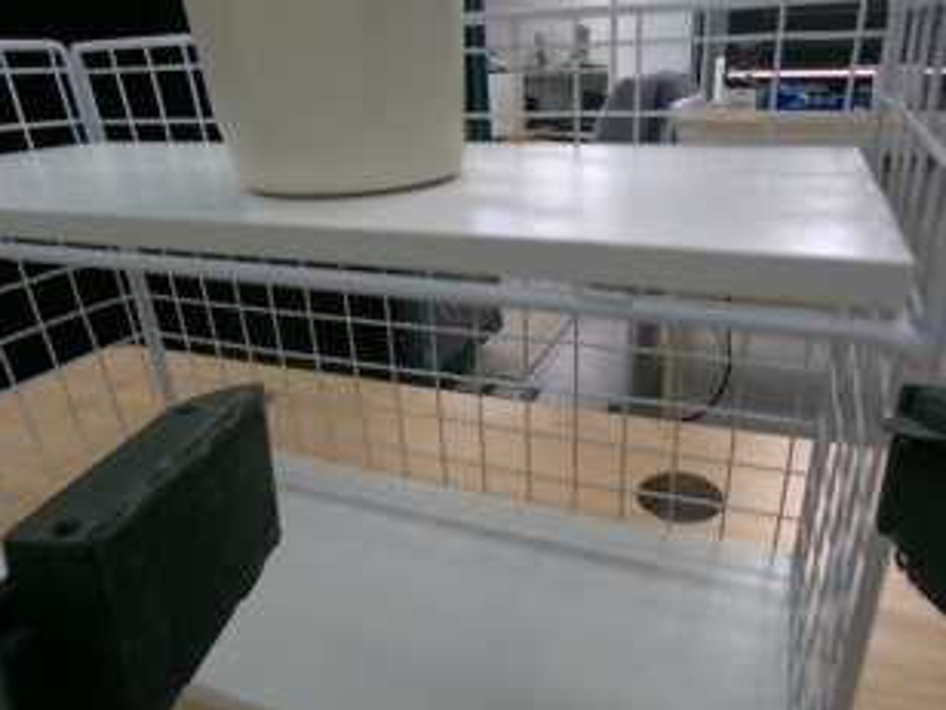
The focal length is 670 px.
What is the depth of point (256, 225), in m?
0.162
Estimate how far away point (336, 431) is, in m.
0.472
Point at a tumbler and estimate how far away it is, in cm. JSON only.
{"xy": [336, 93], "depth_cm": 16.5}
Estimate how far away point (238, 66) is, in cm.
16.6
